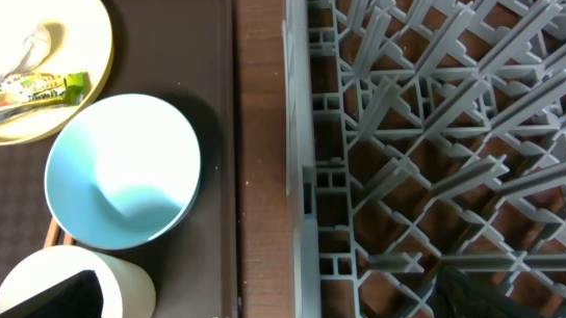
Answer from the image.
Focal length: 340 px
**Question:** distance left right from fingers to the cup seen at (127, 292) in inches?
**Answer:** Probably 3.2 inches to the left.

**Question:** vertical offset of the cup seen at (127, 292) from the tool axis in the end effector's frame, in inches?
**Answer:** Move the gripper 3.1 inches down.

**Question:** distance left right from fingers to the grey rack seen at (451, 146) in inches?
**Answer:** Probably 6.0 inches to the right.

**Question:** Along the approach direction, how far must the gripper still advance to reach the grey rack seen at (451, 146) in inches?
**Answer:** That'd be 7.3 inches.

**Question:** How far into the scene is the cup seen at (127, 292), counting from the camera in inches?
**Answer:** About 8.0 inches from the camera.

